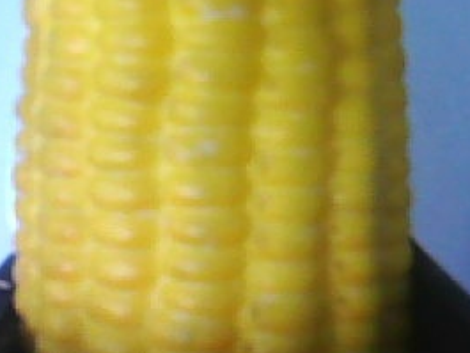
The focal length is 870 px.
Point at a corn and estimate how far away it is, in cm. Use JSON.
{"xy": [213, 167], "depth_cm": 8.4}
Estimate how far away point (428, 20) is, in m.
0.167
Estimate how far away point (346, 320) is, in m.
0.086
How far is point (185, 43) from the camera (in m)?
0.084
